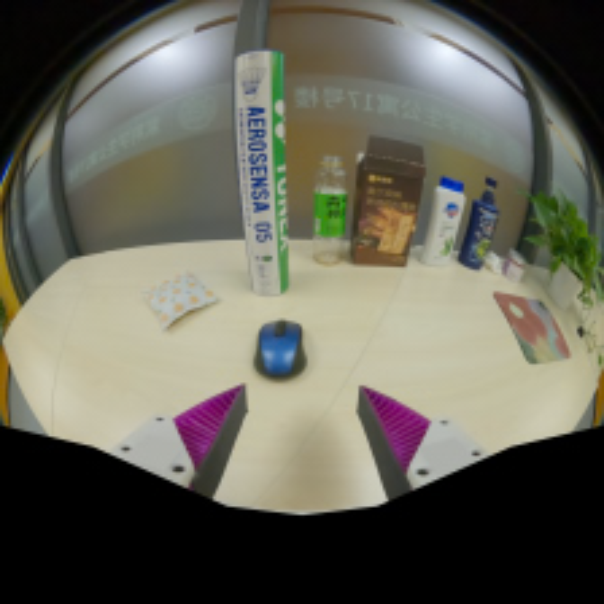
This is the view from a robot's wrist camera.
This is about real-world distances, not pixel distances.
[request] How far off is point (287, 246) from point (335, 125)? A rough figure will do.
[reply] ~0.38m
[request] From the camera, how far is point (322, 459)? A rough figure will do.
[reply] ~0.19m
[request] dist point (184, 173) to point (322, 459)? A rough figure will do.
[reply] ~0.73m
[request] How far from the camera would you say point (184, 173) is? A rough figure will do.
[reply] ~0.55m
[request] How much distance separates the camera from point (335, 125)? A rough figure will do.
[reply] ~0.46m
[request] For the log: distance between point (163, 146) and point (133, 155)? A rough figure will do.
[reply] ~0.13m
